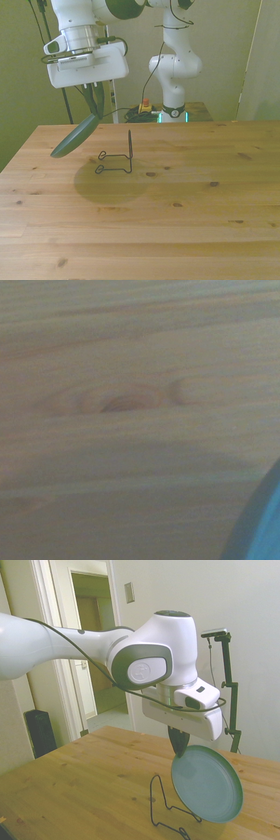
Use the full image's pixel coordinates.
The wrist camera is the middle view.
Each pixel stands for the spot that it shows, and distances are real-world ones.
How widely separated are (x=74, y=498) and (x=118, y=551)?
39 mm

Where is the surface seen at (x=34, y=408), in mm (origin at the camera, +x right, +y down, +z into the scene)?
(-63, -7, 387)

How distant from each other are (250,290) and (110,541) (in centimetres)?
16.6

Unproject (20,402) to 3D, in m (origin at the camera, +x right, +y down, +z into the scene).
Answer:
(-0.071, -0.011, 0.389)

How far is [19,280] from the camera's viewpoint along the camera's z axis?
0.41 m

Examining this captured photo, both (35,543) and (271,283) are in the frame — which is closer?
(35,543)

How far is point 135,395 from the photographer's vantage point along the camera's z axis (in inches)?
15.10

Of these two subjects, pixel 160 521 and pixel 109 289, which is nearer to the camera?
pixel 160 521

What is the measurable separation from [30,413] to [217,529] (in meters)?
0.13

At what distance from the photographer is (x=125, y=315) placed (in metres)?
0.40

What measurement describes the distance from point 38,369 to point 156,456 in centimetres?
8.9

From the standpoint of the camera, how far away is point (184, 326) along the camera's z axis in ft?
1.29

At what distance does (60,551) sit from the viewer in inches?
14.30

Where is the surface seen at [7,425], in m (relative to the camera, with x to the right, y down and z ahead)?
(-0.079, 0.003, 0.386)

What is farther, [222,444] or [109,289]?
[109,289]

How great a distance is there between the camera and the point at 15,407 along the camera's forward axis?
1.273 ft

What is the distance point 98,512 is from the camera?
368 mm

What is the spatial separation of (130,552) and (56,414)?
91 mm

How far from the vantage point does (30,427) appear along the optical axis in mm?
384

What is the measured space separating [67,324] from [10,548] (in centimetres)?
13.8

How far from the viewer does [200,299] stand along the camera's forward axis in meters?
0.40
